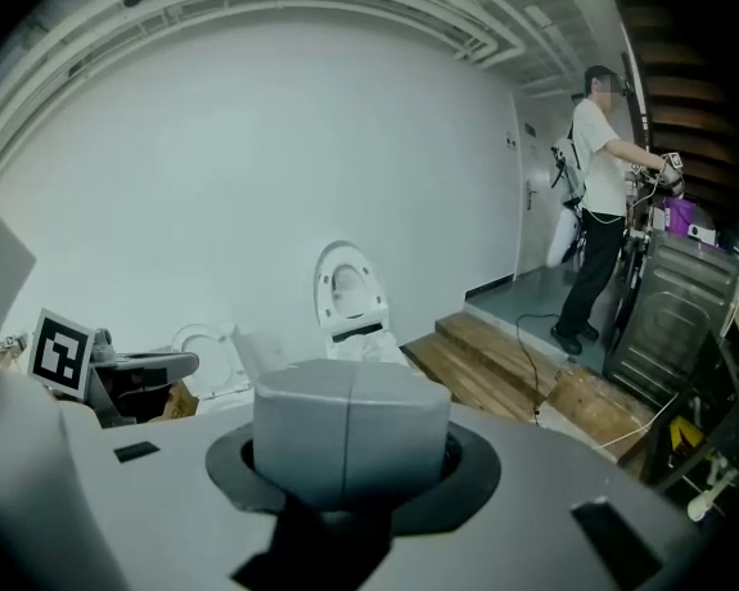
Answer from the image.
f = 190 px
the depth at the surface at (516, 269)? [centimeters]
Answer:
200.6cm.
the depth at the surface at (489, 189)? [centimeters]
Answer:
148.3cm.
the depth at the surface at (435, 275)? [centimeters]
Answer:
151.5cm.
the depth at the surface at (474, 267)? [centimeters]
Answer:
169.0cm.
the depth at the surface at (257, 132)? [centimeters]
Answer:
74.7cm.
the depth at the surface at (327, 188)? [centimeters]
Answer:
100.2cm.
